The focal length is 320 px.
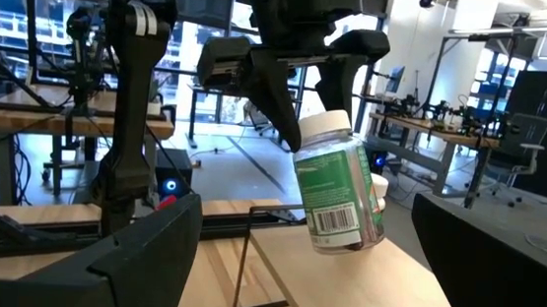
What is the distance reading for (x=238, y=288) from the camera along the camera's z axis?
1.522 ft

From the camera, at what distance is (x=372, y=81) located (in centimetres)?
477.9

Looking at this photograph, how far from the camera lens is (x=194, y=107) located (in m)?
4.603

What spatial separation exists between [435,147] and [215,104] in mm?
3085

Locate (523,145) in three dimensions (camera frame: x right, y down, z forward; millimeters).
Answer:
(2761, -92, 3373)

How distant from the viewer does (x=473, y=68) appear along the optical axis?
363.4 cm

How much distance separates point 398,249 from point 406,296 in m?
0.101

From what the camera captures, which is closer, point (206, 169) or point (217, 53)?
point (217, 53)

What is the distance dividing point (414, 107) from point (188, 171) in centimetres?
287.9

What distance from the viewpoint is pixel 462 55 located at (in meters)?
3.721

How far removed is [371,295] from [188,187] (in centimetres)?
186.9

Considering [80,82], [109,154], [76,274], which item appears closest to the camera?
[76,274]

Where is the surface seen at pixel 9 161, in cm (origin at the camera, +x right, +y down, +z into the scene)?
(-111.6, 3.6, 137.4)

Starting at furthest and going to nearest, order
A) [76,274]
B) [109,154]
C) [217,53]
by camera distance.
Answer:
[109,154], [217,53], [76,274]

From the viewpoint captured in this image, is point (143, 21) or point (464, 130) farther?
point (464, 130)

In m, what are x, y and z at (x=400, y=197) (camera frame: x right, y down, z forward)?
(1.410, 0.485, 3.470)

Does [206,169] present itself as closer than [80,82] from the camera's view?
No

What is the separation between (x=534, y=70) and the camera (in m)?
4.059

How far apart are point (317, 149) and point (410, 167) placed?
380.6 centimetres

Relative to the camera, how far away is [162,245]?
77 millimetres

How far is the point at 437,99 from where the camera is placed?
3.963m

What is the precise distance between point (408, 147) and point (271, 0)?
12.418 ft

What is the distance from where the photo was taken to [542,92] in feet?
12.154
